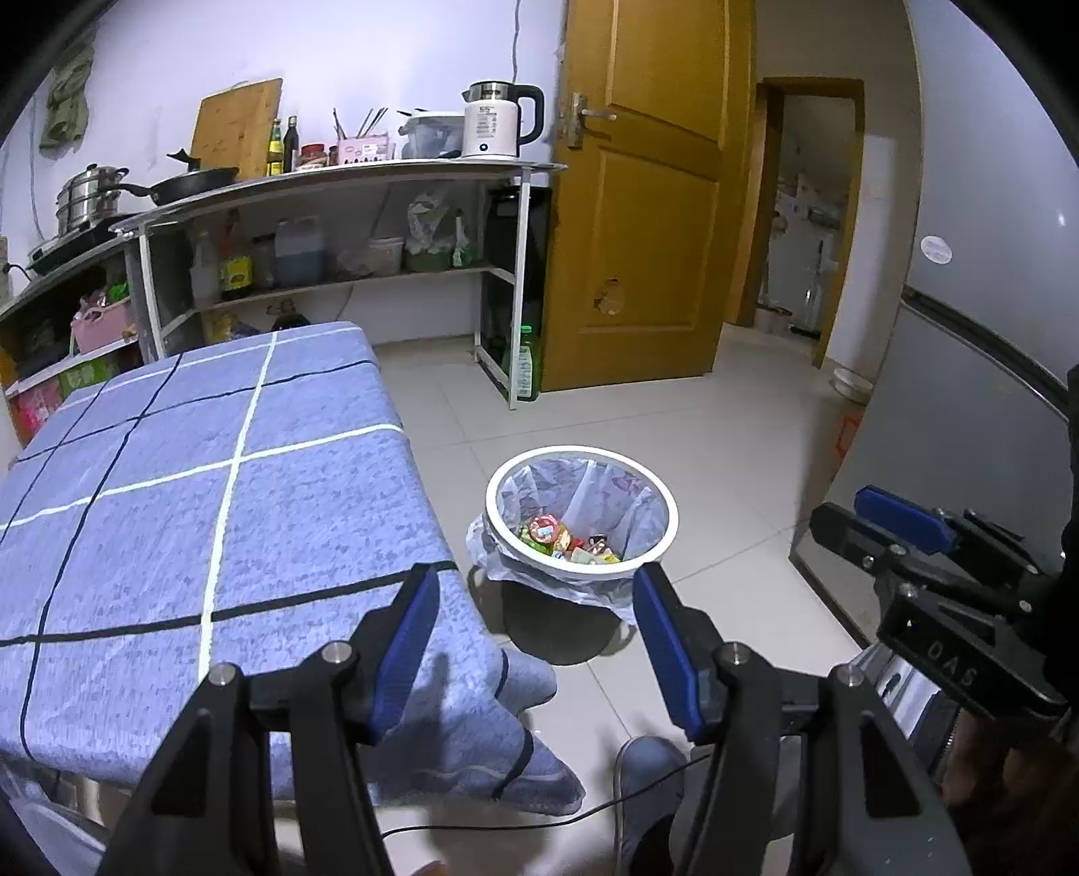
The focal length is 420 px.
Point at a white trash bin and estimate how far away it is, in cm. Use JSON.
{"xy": [582, 516], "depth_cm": 63.0}
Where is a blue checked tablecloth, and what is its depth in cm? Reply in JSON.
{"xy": [223, 499], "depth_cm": 23.7}
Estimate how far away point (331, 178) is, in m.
0.77
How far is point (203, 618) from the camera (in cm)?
16.0
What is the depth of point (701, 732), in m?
0.06
